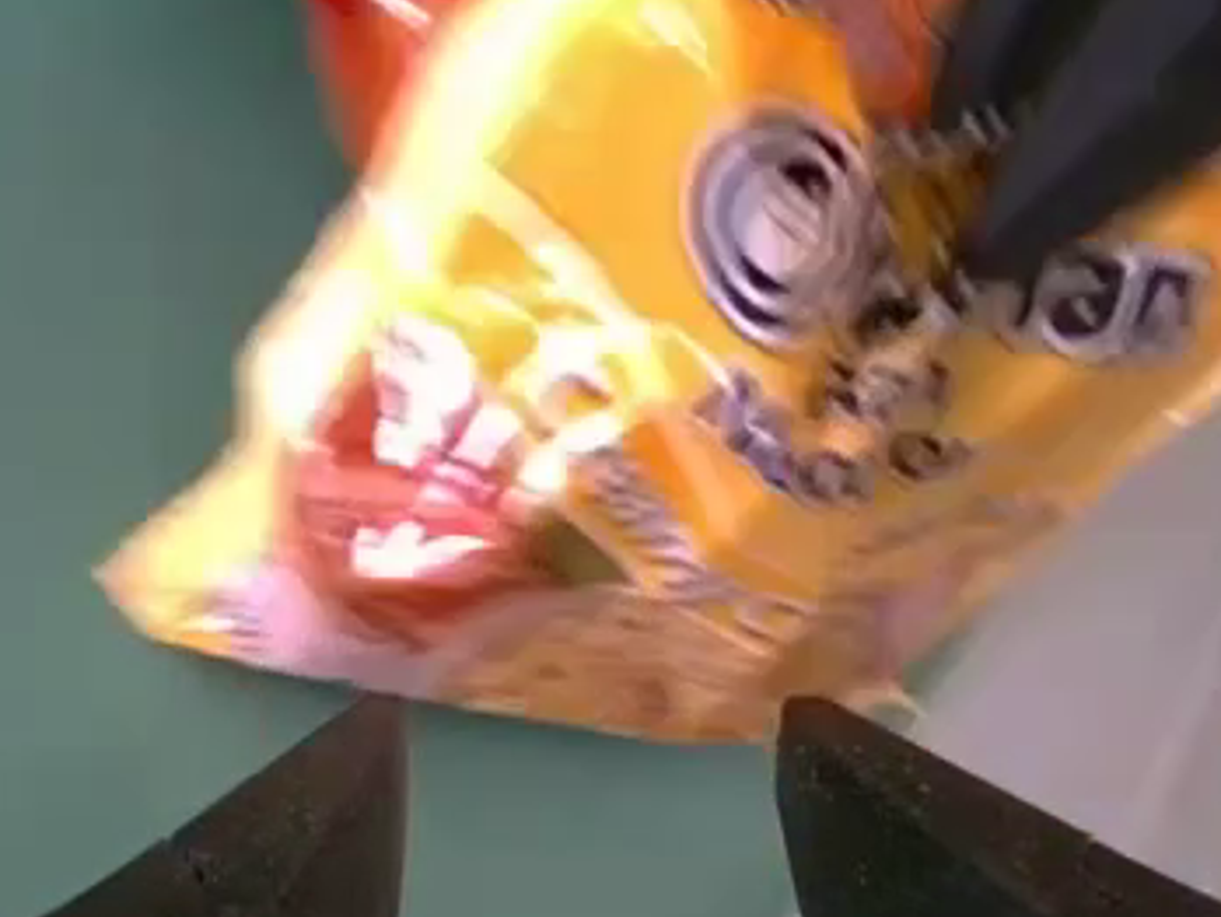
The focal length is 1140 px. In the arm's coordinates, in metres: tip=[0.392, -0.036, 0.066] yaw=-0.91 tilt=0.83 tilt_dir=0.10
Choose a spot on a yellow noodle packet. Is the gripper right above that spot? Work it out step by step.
Yellow noodle packet: at (617, 495)
Going straight down, the gripper lands at: (326, 810)
Error right in the picture ≈ 0.005 m
Error up in the picture ≈ 0.028 m
Picture right, in the arm's axes = (cos(yaw), sin(yaw)) = (cos(-0.91), sin(-0.91)) = (0.614, -0.790)
Picture up, in the arm's axes = (-sin(yaw), cos(yaw)) = (0.790, 0.614)
Move = error right × picture right + error up × picture up = 0.005 × (0.614, -0.790) + 0.028 × (0.790, 0.614) = (0.025, 0.013) m
New position = tip + move = (0.392, -0.036) + (0.025, 0.013) = (0.417, -0.023) m
Length of the move = √(0.025² + 0.013²) = 0.028 m
Lined up (within 0.02 m)? 0.028 ≥ 0.02, so no
